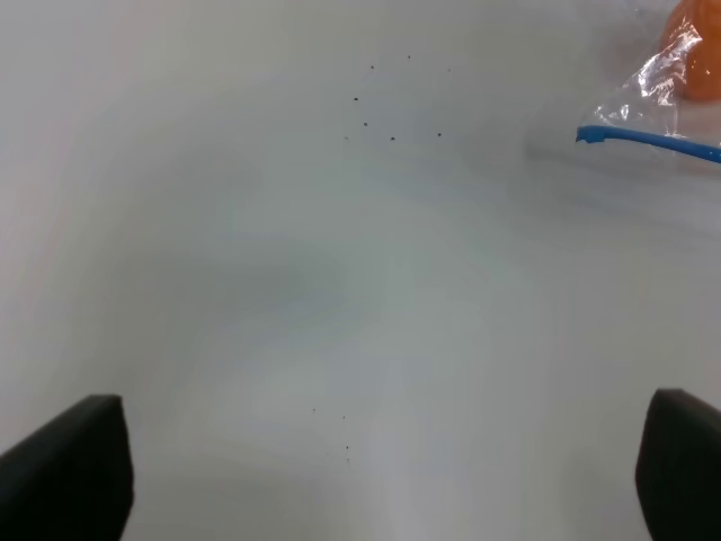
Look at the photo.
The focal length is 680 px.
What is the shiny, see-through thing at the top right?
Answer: Clear plastic wrapping
Depth reading at the surface at (628,520) in cm?
Answer: 10.9 cm
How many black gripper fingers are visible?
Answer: There are two black gripper fingers.
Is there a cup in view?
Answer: No, there's no cup.
Of the orange at (696,52) and the surface at (524,469), which has the smaller depth?
Answer: the surface at (524,469)
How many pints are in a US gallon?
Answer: There are 8 pints in a US gallon.
